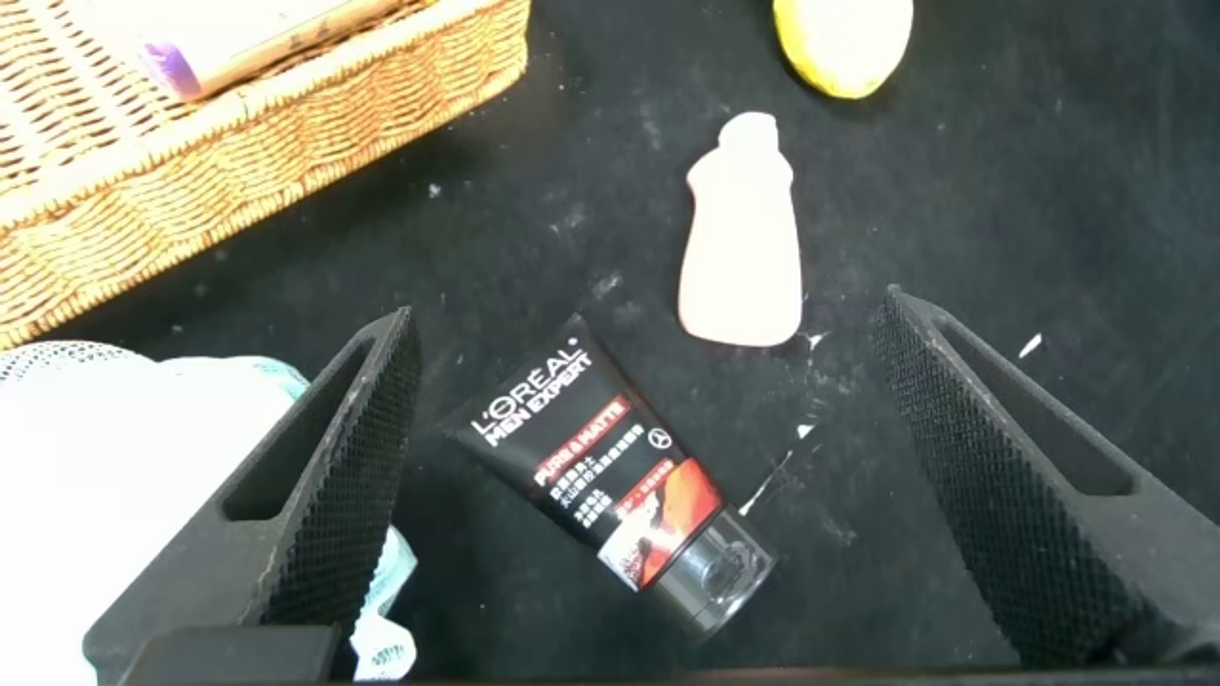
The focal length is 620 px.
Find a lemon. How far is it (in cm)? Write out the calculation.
Position in the image: (845, 37)
Edge pixels: (784, 49), (904, 49)
Size in pixels = 904 − 784 = 120 px
Real size ≈ 6.1 cm
Depth = focal length × real size / size in pixels = 620 × 6.1 / 120 = 31.5 cm
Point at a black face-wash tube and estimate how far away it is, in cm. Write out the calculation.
Position in the image: (565, 431)
Edge pixels: (515, 374), (721, 624)
Size in pixels = √((721 − 515)² + (624 − 374)²) = 324 px
Real size ≈ 12.2 cm
Depth = focal length × real size / size in pixels = 620 × 12.2 / 324 = 23.3 cm
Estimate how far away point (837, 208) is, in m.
0.325
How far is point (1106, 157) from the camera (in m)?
0.385
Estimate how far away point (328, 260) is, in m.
0.258
